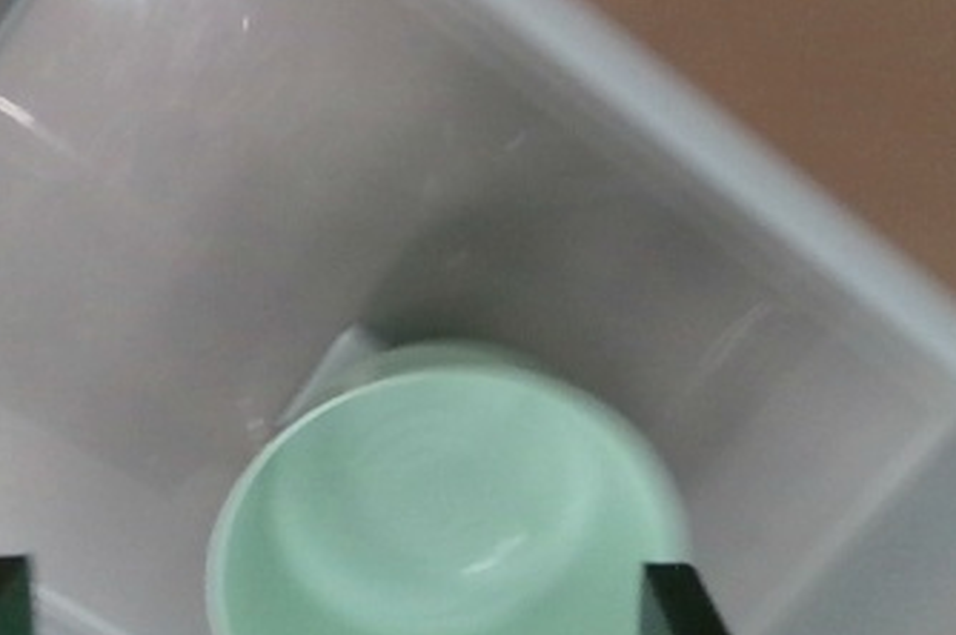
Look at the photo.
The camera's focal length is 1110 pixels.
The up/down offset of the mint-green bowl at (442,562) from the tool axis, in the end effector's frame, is 2.8 inches down.
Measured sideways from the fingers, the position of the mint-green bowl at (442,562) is 0.8 inches right.
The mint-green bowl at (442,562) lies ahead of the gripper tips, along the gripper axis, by 6.5 inches.
